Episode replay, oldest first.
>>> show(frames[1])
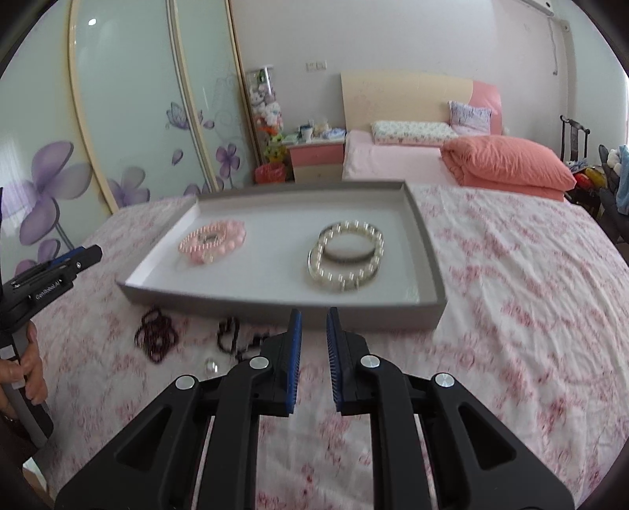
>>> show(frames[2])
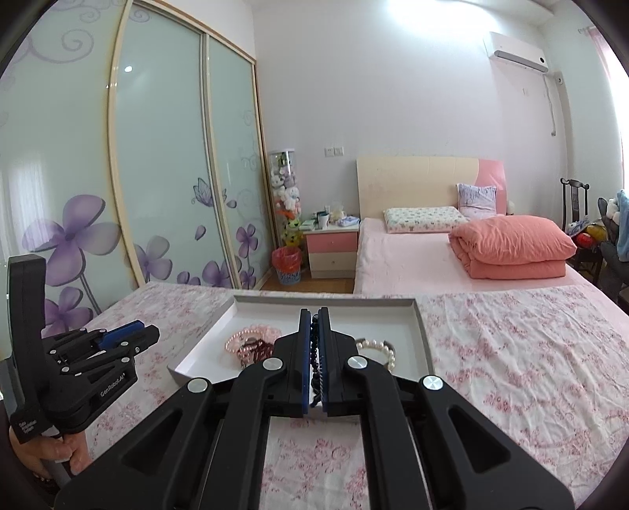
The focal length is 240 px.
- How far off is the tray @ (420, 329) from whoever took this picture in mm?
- 306 mm
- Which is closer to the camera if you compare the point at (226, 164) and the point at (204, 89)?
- The point at (204, 89)
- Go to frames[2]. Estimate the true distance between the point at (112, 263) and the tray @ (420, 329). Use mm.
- 1088 mm
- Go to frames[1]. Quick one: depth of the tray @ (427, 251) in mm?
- 200 mm
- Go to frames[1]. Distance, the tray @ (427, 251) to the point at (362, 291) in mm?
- 68 mm
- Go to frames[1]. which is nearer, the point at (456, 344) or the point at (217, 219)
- The point at (456, 344)
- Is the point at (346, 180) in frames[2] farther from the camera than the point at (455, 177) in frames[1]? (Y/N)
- Y
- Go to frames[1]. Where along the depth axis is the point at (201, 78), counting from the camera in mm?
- 1225 mm
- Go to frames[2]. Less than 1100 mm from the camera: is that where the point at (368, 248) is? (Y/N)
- N
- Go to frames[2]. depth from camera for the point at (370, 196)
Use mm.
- 2106 mm
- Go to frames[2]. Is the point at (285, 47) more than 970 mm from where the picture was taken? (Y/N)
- Y
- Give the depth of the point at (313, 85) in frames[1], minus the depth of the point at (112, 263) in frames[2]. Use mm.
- 988 mm
